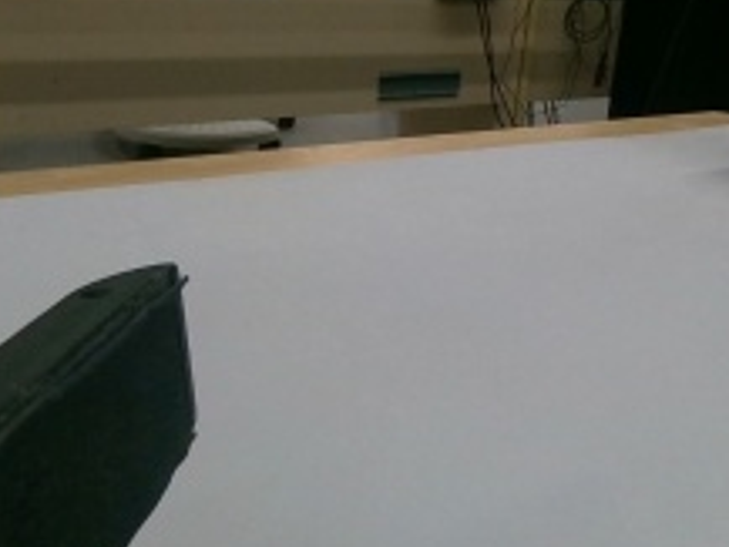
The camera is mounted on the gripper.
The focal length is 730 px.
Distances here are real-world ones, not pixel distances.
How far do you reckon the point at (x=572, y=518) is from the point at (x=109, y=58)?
approximately 136.2 centimeters

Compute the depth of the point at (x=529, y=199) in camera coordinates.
approximately 44.7 centimeters

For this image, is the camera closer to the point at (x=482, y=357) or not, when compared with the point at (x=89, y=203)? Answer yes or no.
yes

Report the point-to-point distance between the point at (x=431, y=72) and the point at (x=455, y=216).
approximately 132.0 centimeters

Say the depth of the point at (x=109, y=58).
approximately 138.4 centimeters

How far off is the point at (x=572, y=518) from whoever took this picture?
approximately 21.8 centimeters

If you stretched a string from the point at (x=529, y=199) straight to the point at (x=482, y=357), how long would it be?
approximately 18.1 centimeters

